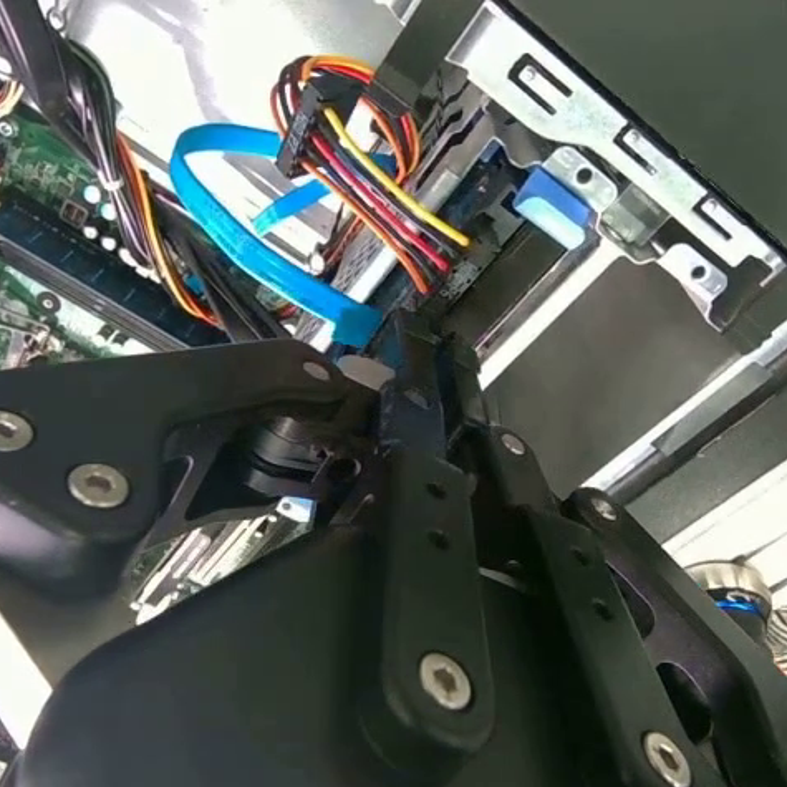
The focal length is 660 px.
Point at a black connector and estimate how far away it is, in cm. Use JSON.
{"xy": [328, 90], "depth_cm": 14.3}
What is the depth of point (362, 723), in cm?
6.2
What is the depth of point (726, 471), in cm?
16.1
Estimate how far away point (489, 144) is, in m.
0.15
